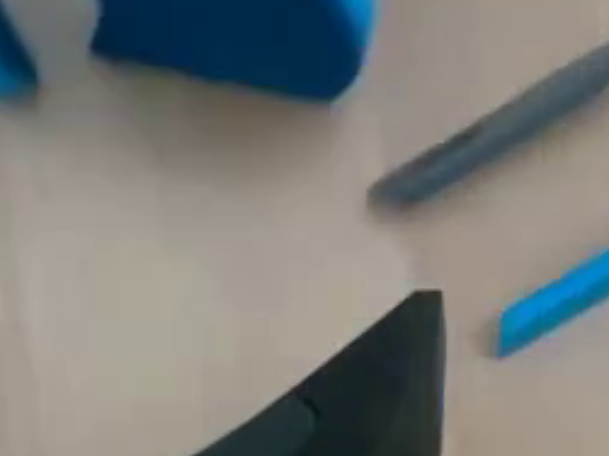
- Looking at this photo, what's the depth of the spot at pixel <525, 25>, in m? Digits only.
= 0.233
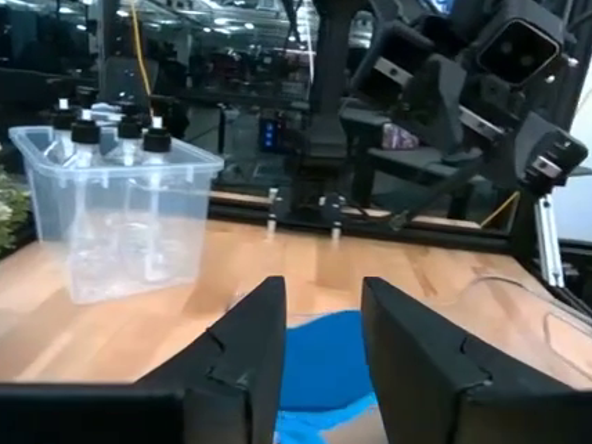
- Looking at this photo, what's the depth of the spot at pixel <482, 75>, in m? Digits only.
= 0.348
